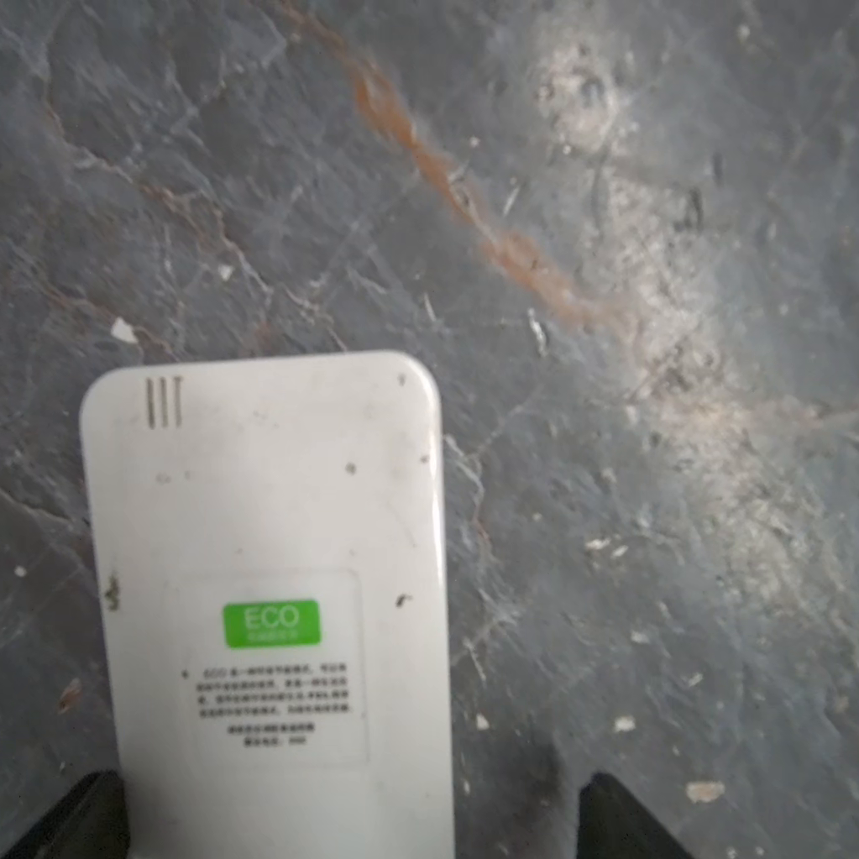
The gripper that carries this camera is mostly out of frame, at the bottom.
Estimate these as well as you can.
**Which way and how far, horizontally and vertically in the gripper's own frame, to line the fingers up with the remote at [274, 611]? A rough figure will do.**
left by 0.01m and up by 0.03m

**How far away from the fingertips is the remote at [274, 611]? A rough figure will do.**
0.03m

